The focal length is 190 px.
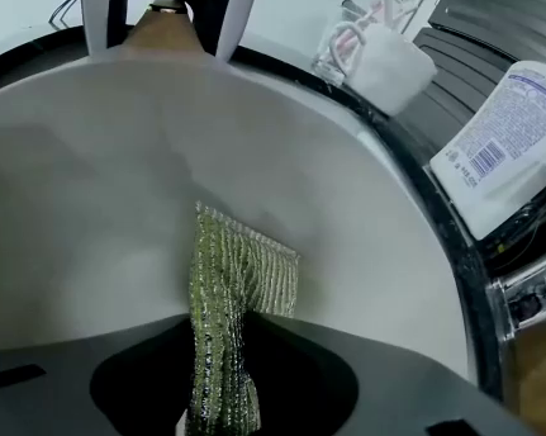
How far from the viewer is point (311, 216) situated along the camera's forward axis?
0.453 feet

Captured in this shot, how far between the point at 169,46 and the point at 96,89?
56mm

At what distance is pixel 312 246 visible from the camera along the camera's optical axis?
0.146 metres

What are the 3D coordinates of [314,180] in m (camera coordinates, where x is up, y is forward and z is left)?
(0.024, 0.127, -0.028)

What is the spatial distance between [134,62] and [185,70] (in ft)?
0.090

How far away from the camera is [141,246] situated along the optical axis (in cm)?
10.8

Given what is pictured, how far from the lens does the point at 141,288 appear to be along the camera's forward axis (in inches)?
3.89

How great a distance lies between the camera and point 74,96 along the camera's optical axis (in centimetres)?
5.0

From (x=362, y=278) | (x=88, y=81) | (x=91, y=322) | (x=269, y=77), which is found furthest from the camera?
(x=269, y=77)

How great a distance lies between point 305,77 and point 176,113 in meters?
0.145

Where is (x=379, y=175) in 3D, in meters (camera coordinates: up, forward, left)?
(0.027, 0.121, -0.071)

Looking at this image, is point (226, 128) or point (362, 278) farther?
point (362, 278)

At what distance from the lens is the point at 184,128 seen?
3.74 inches

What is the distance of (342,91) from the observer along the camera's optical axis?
185 mm

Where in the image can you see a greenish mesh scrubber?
(218, 323)

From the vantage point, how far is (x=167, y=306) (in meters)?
0.102

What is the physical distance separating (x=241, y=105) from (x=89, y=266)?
0.138 metres

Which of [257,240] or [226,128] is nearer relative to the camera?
[226,128]
